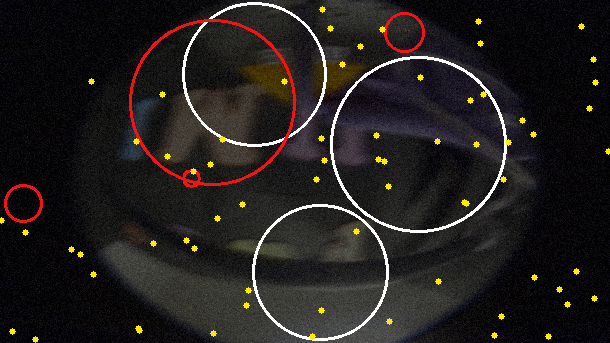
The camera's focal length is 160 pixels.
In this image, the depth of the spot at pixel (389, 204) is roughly 0.58 meters.
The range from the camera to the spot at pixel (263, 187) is 0.44 meters.
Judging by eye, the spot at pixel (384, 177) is 0.55 meters from the camera.
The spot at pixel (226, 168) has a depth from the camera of 0.41 meters.
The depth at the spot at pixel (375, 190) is 0.55 meters.
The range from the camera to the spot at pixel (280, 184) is 0.46 meters.
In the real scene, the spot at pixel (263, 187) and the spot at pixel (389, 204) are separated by 0.54 meters, point to point.
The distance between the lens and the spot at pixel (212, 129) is 0.38 meters.
